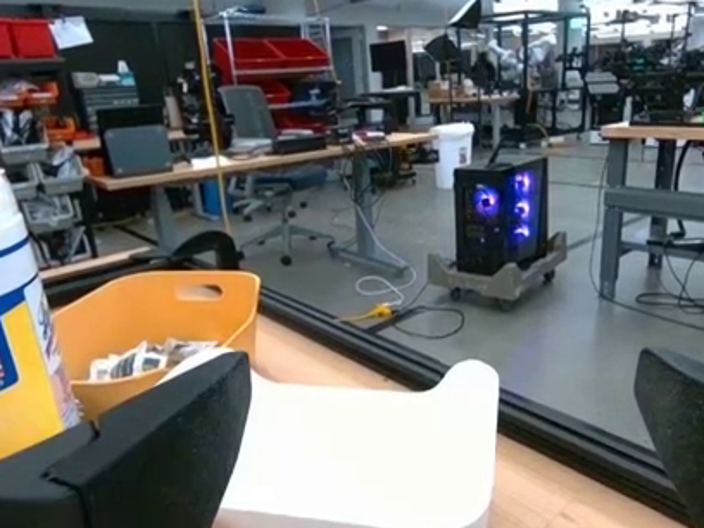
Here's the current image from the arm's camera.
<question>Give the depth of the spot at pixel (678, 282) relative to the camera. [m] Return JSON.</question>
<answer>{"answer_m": 2.78}</answer>
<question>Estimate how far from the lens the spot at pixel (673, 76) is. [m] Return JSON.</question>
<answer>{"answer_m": 2.28}</answer>
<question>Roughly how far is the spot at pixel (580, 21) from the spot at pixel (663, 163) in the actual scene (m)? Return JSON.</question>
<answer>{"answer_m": 2.59}</answer>
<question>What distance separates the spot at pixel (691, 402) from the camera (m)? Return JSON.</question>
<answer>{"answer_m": 0.09}</answer>
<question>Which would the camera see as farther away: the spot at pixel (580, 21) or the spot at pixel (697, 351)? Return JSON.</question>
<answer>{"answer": "spot at pixel (580, 21)"}</answer>
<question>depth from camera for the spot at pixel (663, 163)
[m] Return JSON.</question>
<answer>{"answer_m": 2.82}</answer>
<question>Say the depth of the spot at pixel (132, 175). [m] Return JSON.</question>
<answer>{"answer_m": 2.45}</answer>
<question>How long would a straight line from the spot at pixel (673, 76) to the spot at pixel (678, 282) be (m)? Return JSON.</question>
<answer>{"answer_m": 1.07}</answer>
